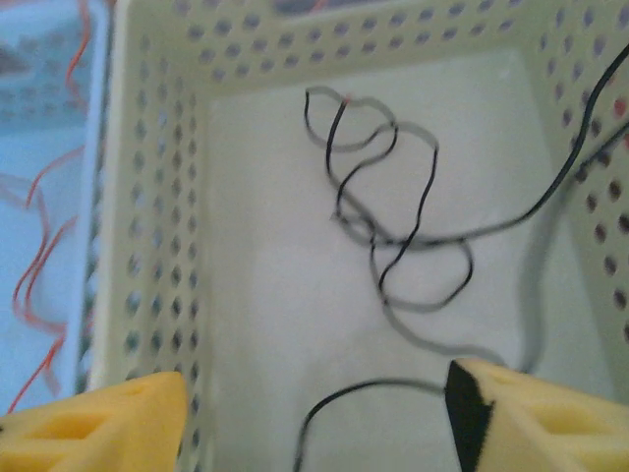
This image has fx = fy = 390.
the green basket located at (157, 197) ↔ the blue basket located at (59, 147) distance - 12.6 cm
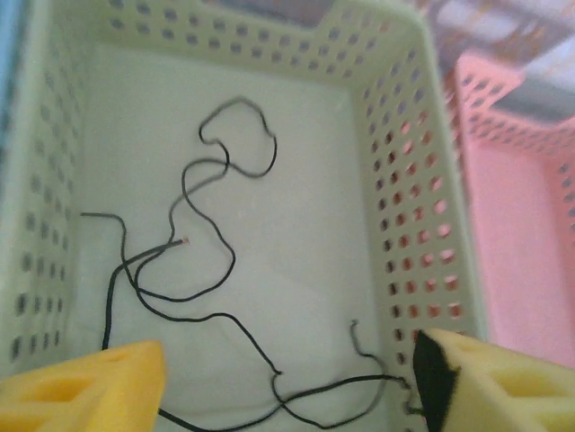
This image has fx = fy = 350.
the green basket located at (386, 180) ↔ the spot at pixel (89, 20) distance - 20.8 cm
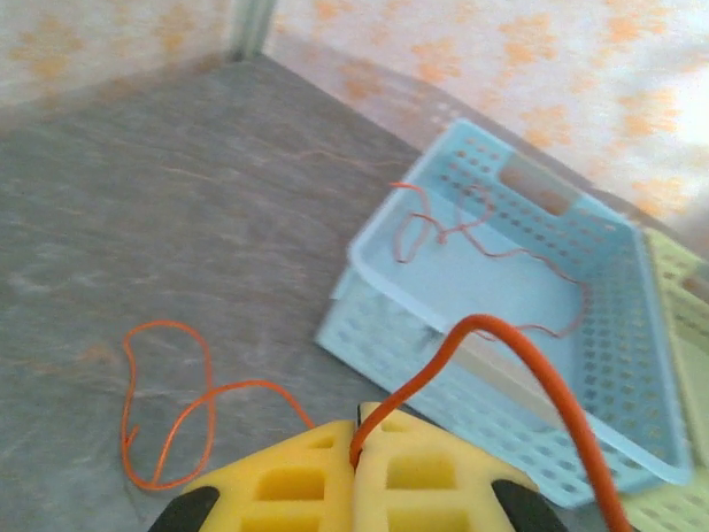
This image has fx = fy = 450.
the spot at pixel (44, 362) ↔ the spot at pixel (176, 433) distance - 7.5 cm
